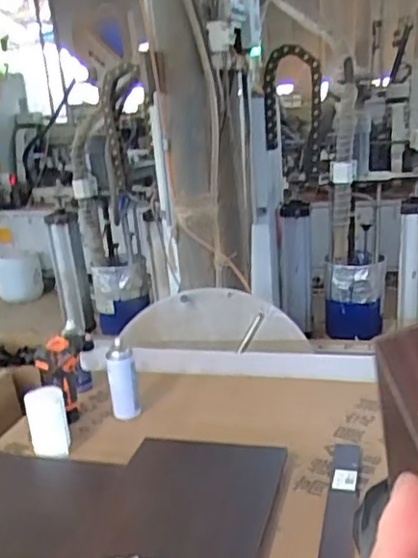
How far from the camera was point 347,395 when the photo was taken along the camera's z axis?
1.532 metres

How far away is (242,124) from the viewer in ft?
7.933

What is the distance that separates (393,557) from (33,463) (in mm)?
1253

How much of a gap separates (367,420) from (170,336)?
0.921 metres

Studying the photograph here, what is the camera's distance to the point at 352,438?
4.366ft

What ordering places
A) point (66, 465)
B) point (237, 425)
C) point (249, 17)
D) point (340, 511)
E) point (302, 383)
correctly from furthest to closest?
point (249, 17) > point (302, 383) > point (237, 425) > point (66, 465) > point (340, 511)

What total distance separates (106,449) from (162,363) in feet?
1.830

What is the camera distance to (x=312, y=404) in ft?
4.954

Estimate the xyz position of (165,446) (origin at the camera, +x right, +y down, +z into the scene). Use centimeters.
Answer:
(-9.2, 35.1, 130.4)

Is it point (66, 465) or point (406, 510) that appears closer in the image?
point (406, 510)

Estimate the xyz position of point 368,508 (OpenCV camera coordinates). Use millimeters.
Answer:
(87, 125, 335)

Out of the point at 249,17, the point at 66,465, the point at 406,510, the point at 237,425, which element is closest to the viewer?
the point at 406,510

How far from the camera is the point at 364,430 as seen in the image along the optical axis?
4.440ft

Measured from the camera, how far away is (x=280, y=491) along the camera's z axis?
1.162 m

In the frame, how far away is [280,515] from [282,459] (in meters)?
0.163

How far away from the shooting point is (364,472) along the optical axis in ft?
3.890

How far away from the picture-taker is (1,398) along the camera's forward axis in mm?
1692

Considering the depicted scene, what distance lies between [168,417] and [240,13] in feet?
4.906

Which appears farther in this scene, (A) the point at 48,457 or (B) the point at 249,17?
(B) the point at 249,17

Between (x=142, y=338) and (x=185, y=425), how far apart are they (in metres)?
0.806

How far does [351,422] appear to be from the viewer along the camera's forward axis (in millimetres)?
1404

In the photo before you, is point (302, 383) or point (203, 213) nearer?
point (302, 383)

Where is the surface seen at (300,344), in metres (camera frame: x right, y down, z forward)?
(0.296, 0.212, 2.022)
